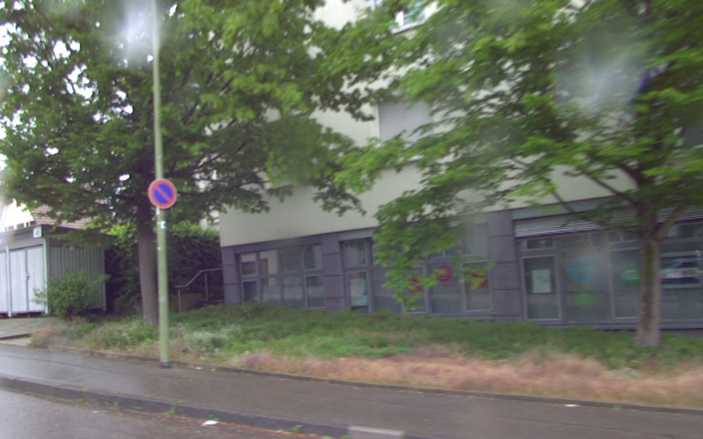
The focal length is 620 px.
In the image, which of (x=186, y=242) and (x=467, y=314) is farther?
(x=186, y=242)

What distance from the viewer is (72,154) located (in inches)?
467

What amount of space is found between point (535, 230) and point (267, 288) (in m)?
6.67

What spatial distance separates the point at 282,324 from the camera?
11.1 meters

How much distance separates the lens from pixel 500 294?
1253 cm

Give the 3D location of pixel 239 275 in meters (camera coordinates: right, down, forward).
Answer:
(-2.92, 1.41, 15.88)

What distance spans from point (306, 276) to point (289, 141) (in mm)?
6078

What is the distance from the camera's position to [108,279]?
1455 centimetres

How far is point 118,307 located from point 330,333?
8.17m

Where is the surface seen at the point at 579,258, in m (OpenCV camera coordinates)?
(4.08, 0.72, 12.15)

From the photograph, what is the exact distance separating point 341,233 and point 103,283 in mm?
5841

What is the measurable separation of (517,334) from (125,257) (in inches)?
401

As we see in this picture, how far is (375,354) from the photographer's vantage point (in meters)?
8.37

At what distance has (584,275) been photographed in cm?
1204

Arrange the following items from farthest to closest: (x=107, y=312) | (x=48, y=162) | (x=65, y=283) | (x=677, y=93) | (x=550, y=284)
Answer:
1. (x=107, y=312)
2. (x=65, y=283)
3. (x=550, y=284)
4. (x=48, y=162)
5. (x=677, y=93)

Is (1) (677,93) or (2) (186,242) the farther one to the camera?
(2) (186,242)

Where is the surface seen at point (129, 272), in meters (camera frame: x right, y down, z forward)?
(-5.88, 1.34, 15.72)

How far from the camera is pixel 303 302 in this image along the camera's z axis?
1508cm

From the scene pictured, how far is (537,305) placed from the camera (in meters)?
12.5

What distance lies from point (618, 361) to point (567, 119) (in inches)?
114

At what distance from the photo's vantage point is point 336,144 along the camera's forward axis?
30.1 feet

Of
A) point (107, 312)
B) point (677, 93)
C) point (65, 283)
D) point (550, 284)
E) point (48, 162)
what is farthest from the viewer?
point (107, 312)

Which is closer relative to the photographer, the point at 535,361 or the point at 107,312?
the point at 535,361
